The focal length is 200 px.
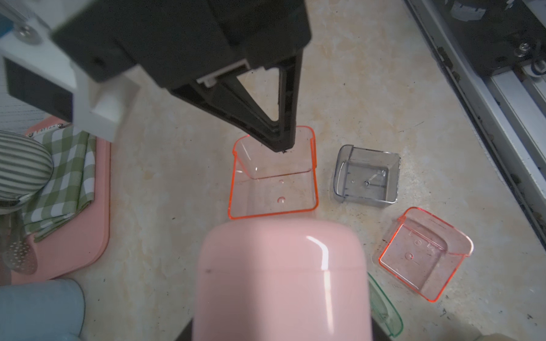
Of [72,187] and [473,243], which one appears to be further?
[72,187]

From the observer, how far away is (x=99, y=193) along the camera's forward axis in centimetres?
31.5

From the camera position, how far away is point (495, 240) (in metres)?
0.178

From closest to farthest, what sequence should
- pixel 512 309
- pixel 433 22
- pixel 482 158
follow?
1. pixel 512 309
2. pixel 482 158
3. pixel 433 22

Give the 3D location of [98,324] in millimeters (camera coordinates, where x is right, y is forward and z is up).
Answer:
(-220, 247, -182)

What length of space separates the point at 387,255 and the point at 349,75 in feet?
0.712

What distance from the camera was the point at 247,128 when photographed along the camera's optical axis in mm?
122

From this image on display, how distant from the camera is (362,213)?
0.706ft

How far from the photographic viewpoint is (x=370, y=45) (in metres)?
0.293

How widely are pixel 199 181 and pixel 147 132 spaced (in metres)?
0.139

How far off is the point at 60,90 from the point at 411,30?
367 mm

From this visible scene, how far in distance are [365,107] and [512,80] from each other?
15.1 centimetres

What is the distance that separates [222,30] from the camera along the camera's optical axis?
2.15 inches

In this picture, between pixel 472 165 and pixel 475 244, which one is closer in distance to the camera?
pixel 475 244

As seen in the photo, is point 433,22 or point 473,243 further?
point 433,22

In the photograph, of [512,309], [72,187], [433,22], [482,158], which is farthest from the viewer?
[72,187]

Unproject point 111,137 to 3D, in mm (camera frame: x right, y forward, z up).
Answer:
(-83, 108, 16)

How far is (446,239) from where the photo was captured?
188mm

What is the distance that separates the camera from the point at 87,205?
310mm

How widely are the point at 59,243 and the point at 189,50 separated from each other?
406mm

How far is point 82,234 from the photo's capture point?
0.975 ft

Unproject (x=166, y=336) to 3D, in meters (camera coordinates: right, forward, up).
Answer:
(-0.121, 0.221, -0.176)

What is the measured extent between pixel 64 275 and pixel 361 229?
401 millimetres
